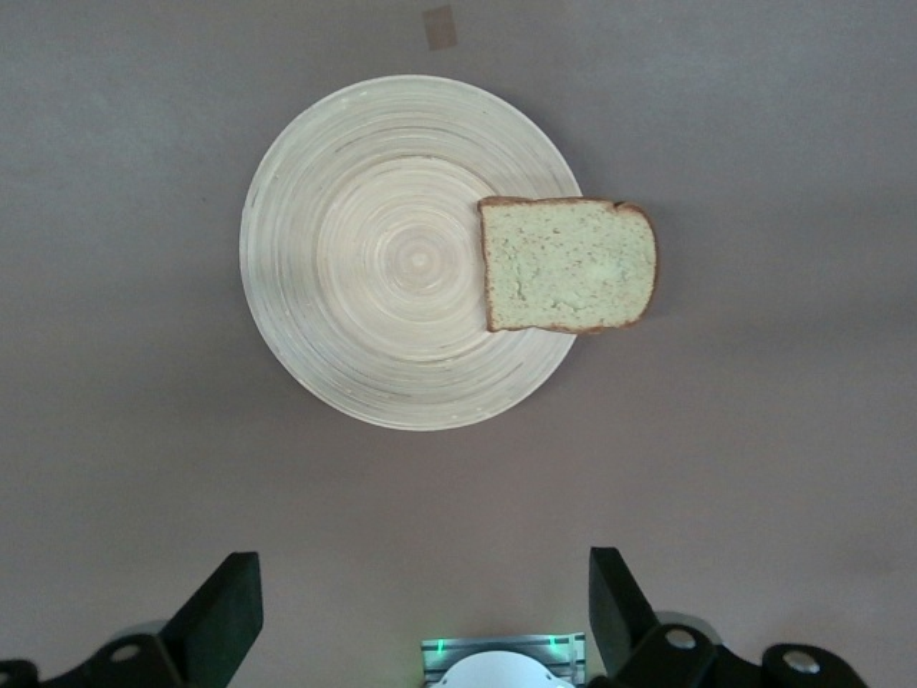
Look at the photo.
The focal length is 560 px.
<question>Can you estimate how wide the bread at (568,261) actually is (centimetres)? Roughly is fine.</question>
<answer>roughly 14 centimetres</answer>
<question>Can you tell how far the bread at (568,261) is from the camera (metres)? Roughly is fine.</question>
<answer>roughly 0.46 metres</answer>
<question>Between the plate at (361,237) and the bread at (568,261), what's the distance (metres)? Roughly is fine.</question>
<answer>roughly 0.18 metres</answer>
